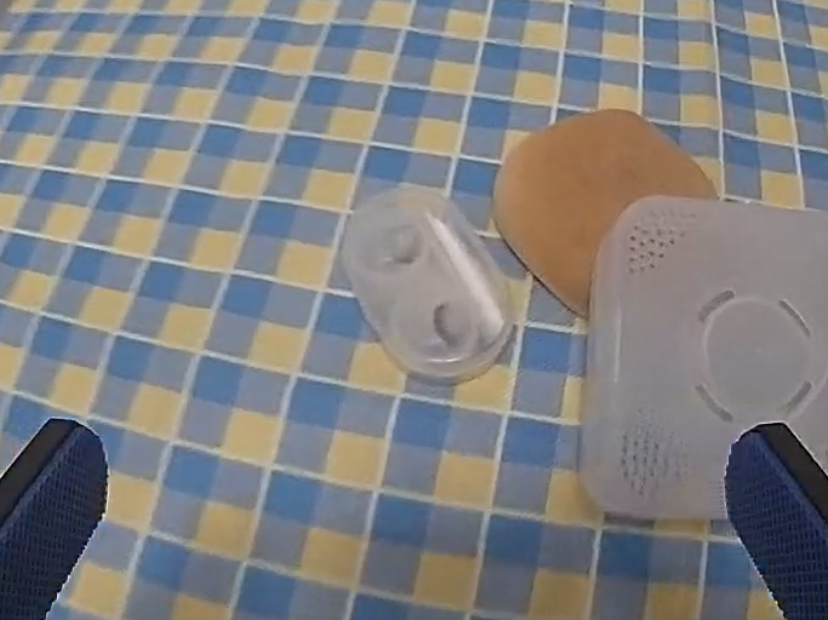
**Question:** Quick one: is the small grey oval case at (428, 280) under 0.09 meters wide?
A: Yes
B: No
**Answer:** A

**Question:** Need depth of the small grey oval case at (428, 280) from the camera.
A: 0.203 meters
B: 0.108 meters
**Answer:** A

